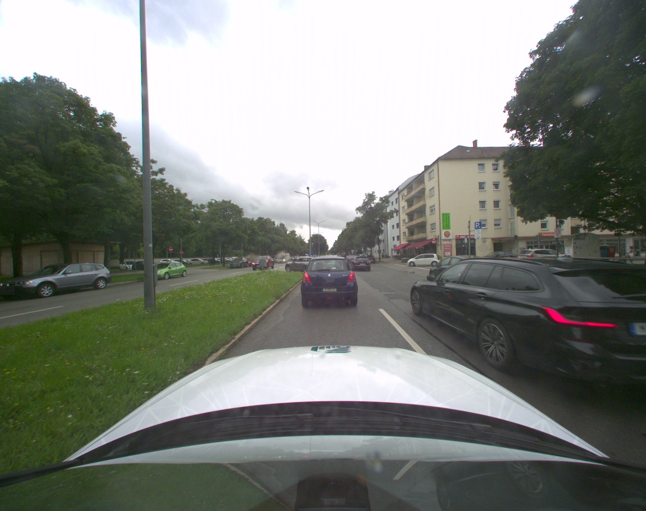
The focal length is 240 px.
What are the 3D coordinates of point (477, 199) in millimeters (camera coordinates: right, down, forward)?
(21909, -7786, 35234)

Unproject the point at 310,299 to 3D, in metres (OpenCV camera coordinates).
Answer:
(-0.48, 1.27, 6.85)

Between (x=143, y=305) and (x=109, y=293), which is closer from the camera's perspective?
(x=143, y=305)

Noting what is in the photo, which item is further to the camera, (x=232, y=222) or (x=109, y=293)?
(x=232, y=222)

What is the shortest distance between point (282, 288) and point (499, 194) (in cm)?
3858

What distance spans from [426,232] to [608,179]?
27.5m

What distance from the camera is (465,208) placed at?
3522 cm

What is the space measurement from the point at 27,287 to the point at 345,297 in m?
15.0

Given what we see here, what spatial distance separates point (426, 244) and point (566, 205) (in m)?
26.5

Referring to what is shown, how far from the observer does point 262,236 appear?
55887 millimetres

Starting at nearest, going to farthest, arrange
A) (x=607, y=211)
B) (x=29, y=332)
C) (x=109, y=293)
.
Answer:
(x=29, y=332) < (x=109, y=293) < (x=607, y=211)

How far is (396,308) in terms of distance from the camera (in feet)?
22.2

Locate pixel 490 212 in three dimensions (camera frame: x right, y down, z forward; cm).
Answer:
(2380, -602, 3526)

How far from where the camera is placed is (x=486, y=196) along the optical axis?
116ft

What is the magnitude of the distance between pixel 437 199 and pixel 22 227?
1709 inches

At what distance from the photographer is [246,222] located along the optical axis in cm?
3961

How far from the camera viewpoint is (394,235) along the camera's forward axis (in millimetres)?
58880

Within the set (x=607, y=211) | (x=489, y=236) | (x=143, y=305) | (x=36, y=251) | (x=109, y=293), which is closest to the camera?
(x=143, y=305)

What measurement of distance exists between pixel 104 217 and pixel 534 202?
2920cm

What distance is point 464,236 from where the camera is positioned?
35062mm

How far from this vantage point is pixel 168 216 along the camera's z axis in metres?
25.3

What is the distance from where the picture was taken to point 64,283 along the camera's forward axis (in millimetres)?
12610
